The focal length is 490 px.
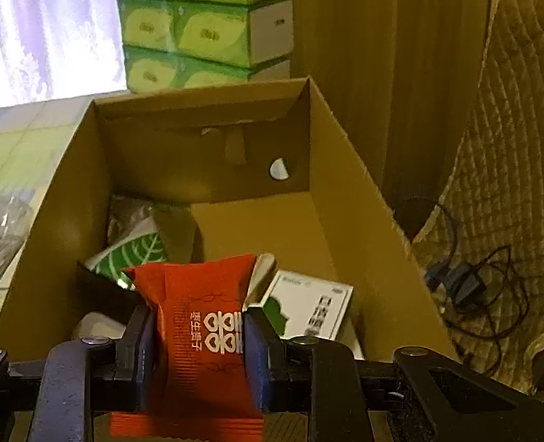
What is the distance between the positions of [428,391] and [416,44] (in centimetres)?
86.2

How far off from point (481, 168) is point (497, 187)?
5.4 centimetres

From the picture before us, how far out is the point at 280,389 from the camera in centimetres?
9.6

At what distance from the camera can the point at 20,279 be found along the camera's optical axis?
0.24 m

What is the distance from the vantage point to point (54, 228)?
12.28 inches

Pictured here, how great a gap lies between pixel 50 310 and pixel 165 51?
482 mm

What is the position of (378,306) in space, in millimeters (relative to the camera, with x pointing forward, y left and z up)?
(305, -68, -54)

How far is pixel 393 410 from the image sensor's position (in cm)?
8.8

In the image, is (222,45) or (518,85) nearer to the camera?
(222,45)

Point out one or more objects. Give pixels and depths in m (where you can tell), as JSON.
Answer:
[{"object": "open cardboard box", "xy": [340, 166]}, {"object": "red sachet", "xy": [201, 332], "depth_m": 0.133}]

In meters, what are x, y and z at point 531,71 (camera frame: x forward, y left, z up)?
(0.658, -0.401, 0.217)

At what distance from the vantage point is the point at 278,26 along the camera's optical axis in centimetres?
60.2

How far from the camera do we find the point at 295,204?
19.95 inches

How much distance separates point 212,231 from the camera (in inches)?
18.82

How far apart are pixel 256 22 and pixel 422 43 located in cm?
40.7

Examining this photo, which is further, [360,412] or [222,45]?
[222,45]

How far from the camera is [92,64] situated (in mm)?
1549

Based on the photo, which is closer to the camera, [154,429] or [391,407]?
[391,407]
